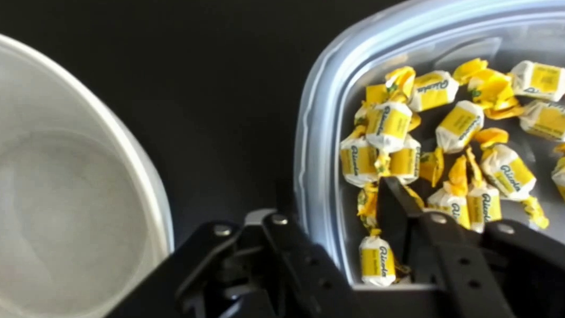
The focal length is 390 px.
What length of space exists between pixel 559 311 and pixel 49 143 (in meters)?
0.22

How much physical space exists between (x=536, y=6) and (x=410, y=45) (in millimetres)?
49

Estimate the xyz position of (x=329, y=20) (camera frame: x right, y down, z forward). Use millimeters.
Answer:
(24, -71, 204)

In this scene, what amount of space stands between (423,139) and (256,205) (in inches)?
3.50

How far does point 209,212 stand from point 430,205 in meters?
0.11

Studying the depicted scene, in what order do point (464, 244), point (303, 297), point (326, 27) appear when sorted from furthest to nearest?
point (326, 27)
point (464, 244)
point (303, 297)

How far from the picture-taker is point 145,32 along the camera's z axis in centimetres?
20.6

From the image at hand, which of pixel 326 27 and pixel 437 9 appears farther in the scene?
pixel 326 27

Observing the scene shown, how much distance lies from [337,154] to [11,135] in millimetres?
160

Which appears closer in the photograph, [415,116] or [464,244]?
[464,244]

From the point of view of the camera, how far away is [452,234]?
0.391ft

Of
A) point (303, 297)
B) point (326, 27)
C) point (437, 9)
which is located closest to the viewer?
point (303, 297)

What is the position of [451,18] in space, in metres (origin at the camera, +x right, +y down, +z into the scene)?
(0.069, -0.057, 0.162)

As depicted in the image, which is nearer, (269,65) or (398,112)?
(398,112)

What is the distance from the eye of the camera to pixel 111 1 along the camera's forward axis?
0.678 ft

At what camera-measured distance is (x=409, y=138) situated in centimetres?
17.1

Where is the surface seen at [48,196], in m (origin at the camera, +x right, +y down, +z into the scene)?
(-0.121, 0.019, 0.197)

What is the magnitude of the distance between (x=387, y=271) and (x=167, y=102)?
0.454ft

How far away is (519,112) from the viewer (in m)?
0.18

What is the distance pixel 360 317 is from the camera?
0.07m

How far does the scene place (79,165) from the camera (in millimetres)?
196

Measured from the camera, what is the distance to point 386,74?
17.6 cm

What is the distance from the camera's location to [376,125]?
16.6 cm
